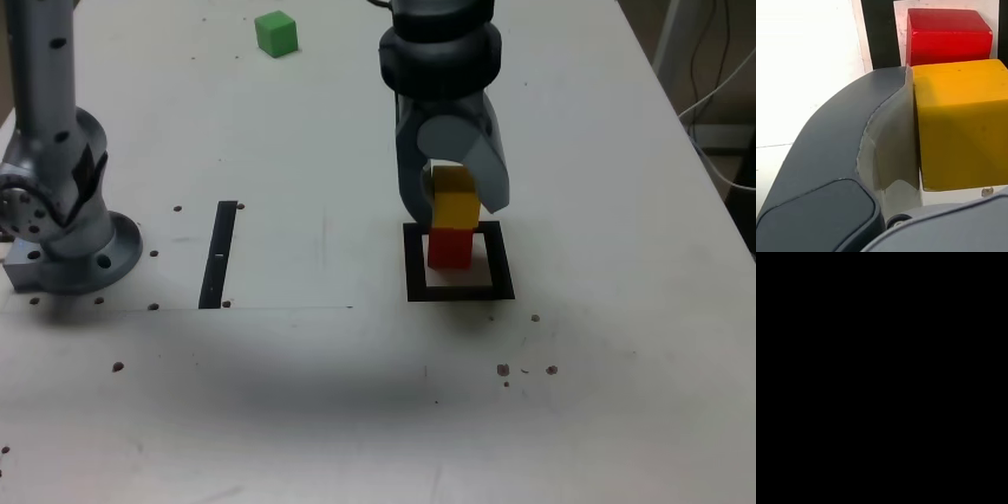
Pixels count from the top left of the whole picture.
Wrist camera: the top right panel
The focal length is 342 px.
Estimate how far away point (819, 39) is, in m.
0.204
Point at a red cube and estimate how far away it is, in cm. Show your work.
Position in the image: (949, 36)
Edge pixels: (907, 37), (992, 37)
Span in the image = 992 - 907 = 85 px
Physical span ≈ 4.2 cm
Depth = focal length · physical span / span in the image = 342 · 4.2 / 85 = 16.9 cm
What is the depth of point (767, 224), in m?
0.069
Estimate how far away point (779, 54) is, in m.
0.207
